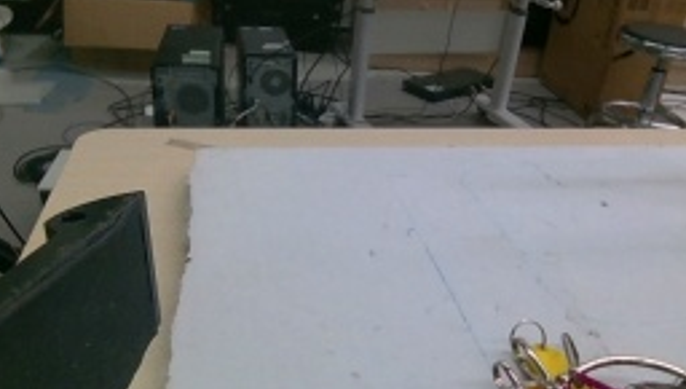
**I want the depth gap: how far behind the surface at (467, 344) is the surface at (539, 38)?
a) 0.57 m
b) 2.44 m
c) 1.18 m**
b

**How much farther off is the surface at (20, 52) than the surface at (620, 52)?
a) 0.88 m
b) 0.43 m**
b

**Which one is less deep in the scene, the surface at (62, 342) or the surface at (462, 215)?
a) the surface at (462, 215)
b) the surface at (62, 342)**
b

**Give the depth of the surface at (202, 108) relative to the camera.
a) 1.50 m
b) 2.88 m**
a

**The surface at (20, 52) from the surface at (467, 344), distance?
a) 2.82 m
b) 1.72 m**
a

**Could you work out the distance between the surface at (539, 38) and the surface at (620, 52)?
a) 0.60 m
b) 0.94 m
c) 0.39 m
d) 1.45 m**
a

